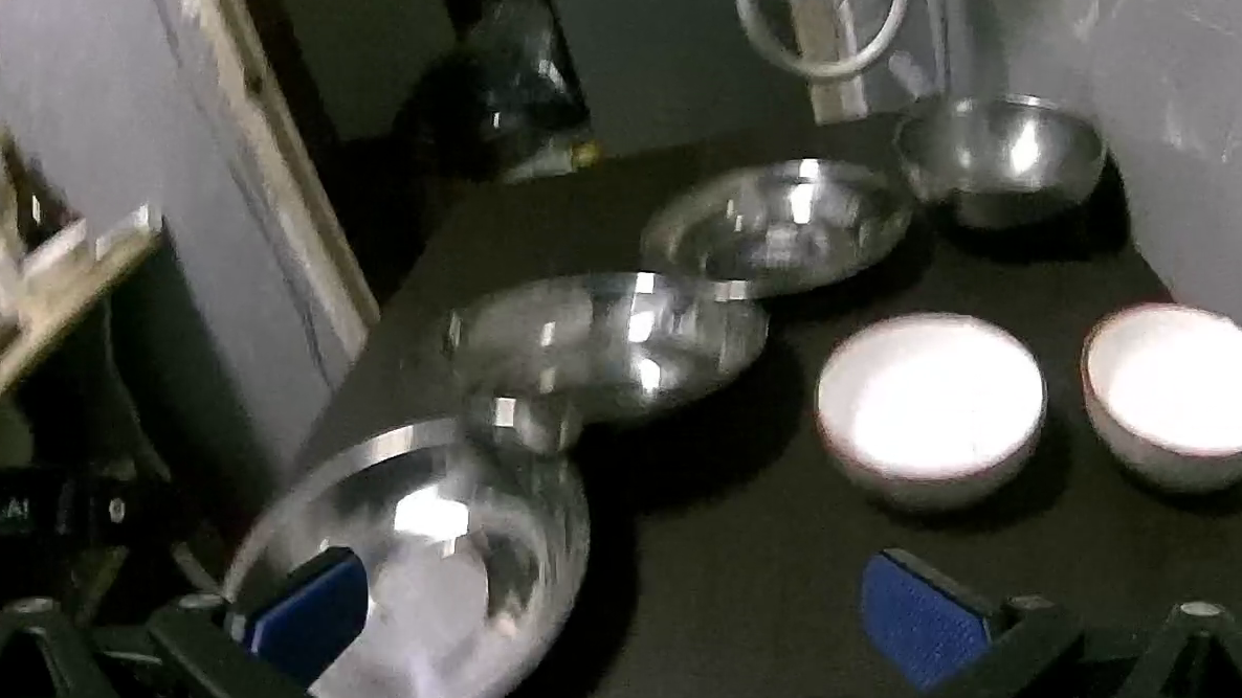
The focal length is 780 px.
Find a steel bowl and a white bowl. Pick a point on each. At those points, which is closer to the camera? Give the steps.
Steel bowl: pixel (794, 224), depth ≈ 45.4 cm
White bowl: pixel (928, 403), depth ≈ 26.8 cm
Depths: 26.8 < 45.4
Closer to the camera: white bowl
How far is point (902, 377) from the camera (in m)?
0.28
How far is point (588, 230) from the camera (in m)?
0.53
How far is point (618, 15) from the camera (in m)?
1.13
